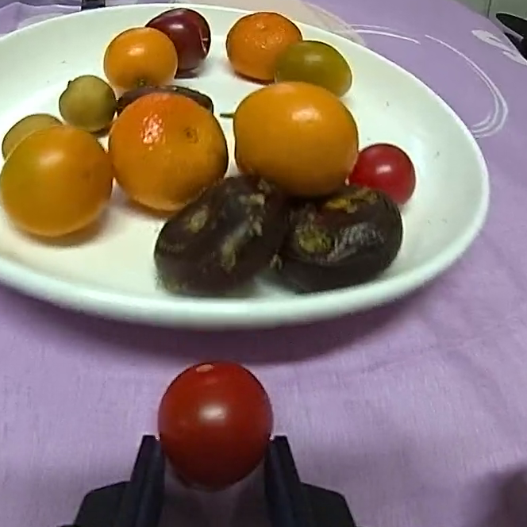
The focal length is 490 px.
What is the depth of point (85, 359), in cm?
14.5
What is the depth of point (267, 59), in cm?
23.7
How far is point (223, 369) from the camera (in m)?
0.119
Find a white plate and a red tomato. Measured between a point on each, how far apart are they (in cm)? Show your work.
White plate: at (63, 41), depth ~ 23.7 cm
Red tomato: at (213, 414), depth ~ 11.0 cm
Difference in the image plane ~ 20.2 cm
Depth difference = 23.7 - 11.0 = 12.7 cm
Distance = sqrt(difference in the image plane**2 + depth difference**2) = sqrt(20.2**2 + 12.7**2) = 23.9 cm
